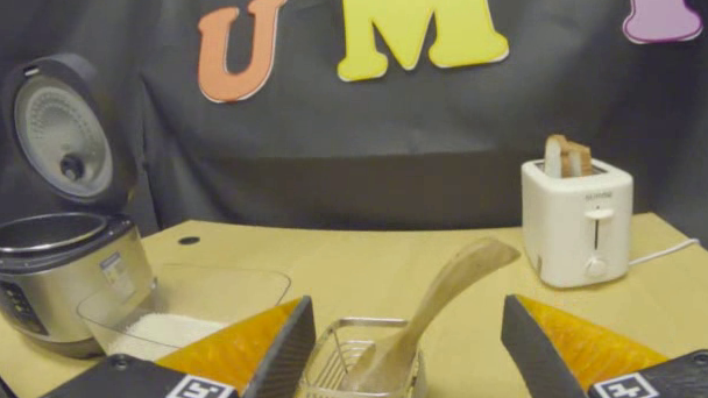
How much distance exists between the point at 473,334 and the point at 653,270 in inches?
11.13

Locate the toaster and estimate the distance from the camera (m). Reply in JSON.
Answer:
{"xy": [576, 220], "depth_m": 0.399}

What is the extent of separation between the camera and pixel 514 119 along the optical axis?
2.011ft

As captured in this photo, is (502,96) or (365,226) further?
(365,226)

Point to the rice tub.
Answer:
(184, 310)

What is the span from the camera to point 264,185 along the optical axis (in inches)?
37.12

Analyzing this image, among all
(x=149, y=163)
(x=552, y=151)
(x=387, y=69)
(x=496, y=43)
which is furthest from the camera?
(x=149, y=163)

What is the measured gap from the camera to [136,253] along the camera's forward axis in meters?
0.427

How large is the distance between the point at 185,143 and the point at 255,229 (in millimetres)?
397

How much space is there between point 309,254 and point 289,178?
248mm

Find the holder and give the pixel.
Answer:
(368, 385)

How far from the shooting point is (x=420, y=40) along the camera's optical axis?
66.2 cm

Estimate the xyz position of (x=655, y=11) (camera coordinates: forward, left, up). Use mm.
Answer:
(421, -501, 353)

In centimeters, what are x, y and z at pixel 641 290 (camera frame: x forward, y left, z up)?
(36.9, -35.2, -14.2)

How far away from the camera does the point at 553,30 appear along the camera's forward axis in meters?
0.529

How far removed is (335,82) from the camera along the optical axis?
780 mm

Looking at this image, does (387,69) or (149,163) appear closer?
(387,69)

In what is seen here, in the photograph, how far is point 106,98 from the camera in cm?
36.2

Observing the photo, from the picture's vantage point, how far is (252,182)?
3.151 feet

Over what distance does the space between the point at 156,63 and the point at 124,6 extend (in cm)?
29.9
